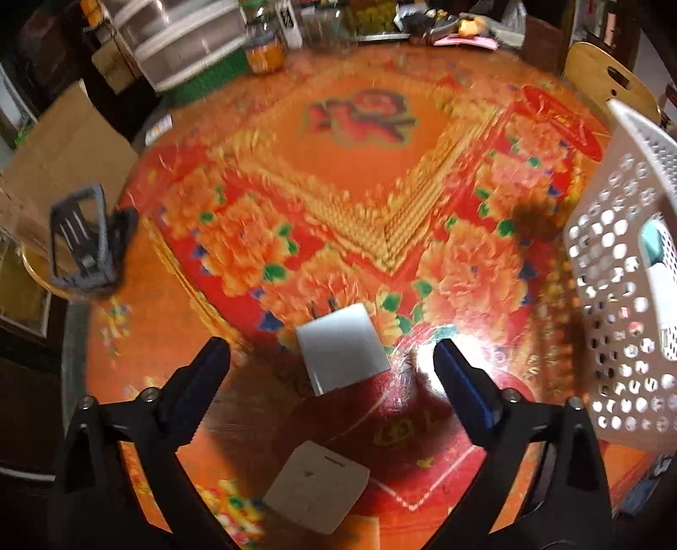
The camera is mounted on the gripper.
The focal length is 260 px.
The real-world distance between the spot at pixel (308, 70) and the spot at pixel (361, 183) is approximately 29.0 centimeters.
Seen from the camera, the spot at pixel (466, 291) lies at a depth of 16.4 centimeters.
The spot at pixel (361, 183) has a depth from the camera of 21.8 centimeters.
Of the two, the spot at pixel (266, 268) and the spot at pixel (308, 70), the farther is the spot at pixel (308, 70).
From the viewpoint of this photo, the spot at pixel (504, 112) is 23.2 centimeters away.
Of the spot at pixel (271, 87) and the spot at pixel (163, 181), the one nearer the lens is the spot at pixel (163, 181).
